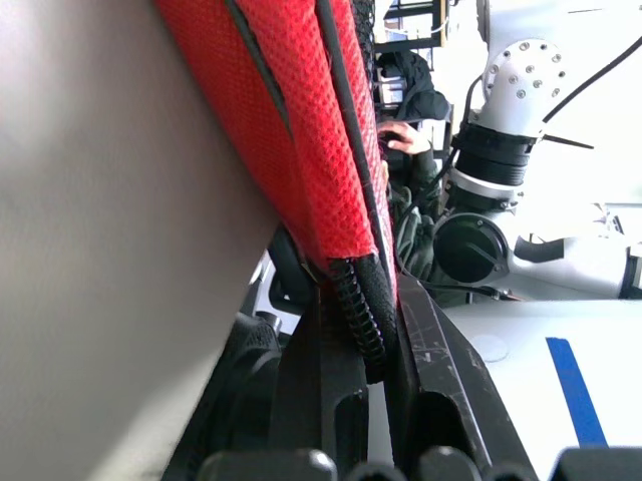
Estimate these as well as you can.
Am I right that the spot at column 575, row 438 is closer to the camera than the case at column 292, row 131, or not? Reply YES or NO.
NO.
